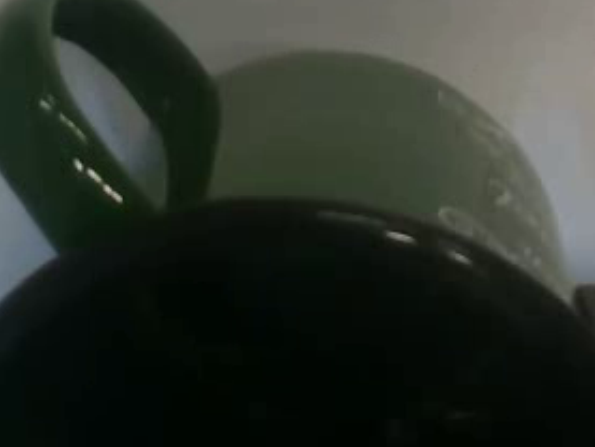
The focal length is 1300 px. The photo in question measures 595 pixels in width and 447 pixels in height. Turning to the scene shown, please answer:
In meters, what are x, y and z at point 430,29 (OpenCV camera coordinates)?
(0.025, -0.037, 0.241)

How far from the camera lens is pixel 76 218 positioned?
0.147 meters

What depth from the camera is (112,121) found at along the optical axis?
0.249 meters

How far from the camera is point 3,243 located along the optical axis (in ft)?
0.868

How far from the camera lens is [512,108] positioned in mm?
245

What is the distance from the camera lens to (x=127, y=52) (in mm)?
188

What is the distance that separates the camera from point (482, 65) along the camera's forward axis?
0.243 metres

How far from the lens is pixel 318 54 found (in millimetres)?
202

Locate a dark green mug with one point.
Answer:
(379, 147)

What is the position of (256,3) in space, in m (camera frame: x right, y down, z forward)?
(-0.008, -0.042, 0.243)

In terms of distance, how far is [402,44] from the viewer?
0.243m
